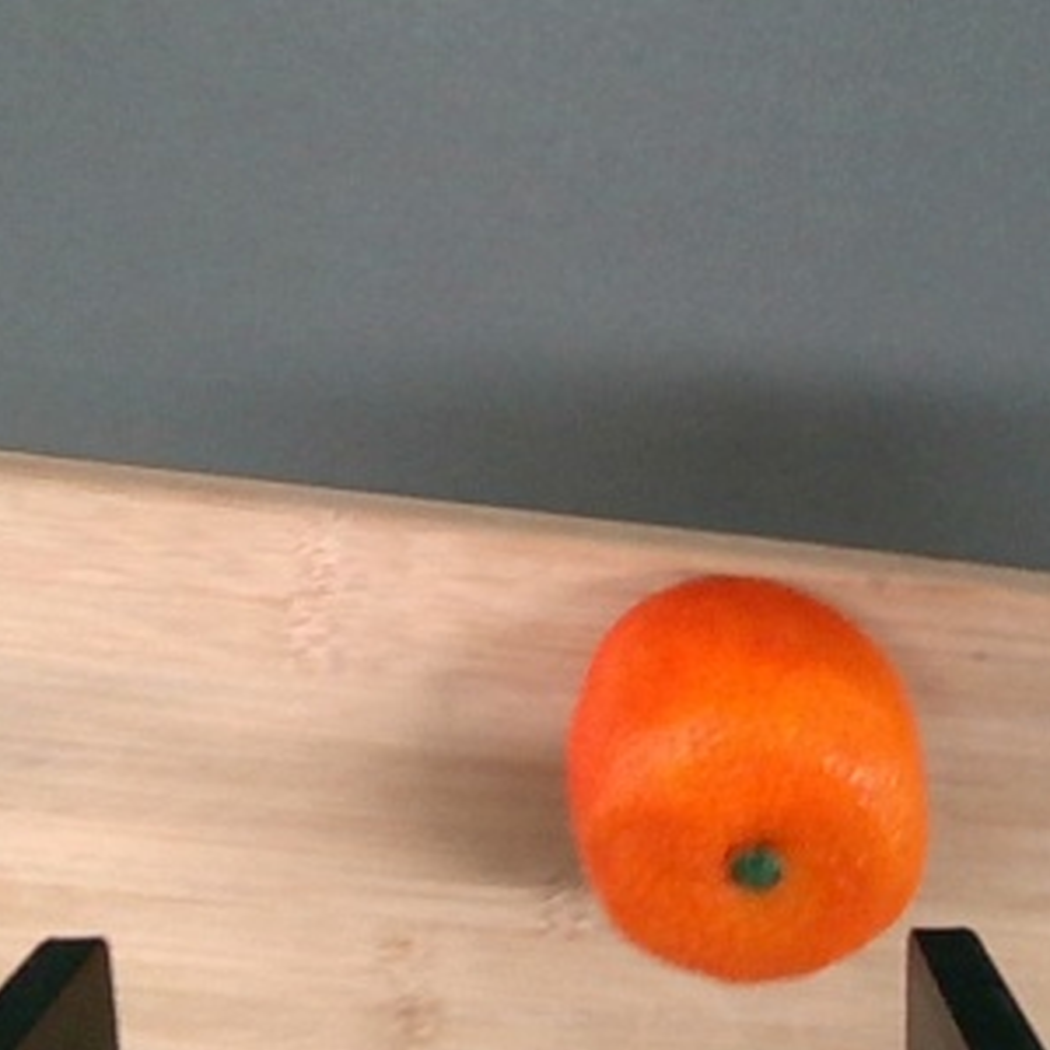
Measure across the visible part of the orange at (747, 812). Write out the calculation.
Actual size ≈ 7.4 cm
Edges: (747, 575), (747, 985)
Size in pixels = 985 - 575 = 410 px
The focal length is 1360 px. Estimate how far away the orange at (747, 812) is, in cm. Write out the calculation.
Distance = focal length * actual size / size in pixels = 1360 * 7.4 / 410 = 24.5 cm
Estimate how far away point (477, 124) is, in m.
0.258
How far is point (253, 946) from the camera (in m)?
0.298
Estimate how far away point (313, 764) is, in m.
0.284
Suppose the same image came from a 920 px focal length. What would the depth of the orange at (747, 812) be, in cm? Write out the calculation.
Distance = focal length * actual size / size in pixels = 920 * 7.4 / 410 = 16.6 cm
